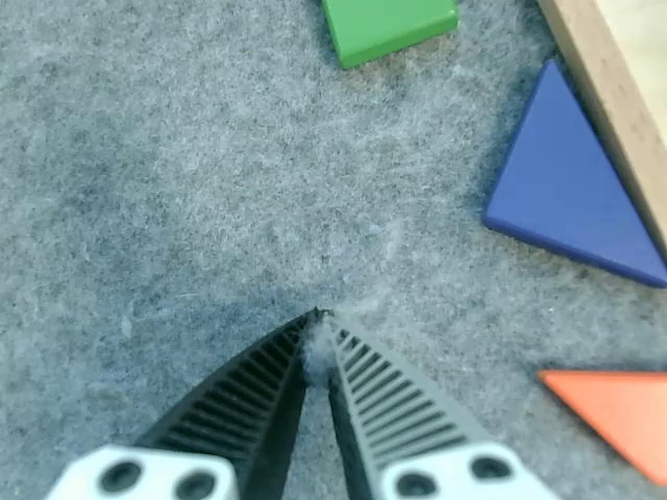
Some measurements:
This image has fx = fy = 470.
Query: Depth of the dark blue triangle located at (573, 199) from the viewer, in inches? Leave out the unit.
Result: 4.6
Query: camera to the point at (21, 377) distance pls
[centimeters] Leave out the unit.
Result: 15.0
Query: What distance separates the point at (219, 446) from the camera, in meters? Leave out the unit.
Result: 0.084
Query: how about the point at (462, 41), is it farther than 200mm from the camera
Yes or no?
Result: no
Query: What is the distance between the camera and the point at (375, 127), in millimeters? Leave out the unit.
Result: 137
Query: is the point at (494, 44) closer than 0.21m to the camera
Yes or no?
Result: yes
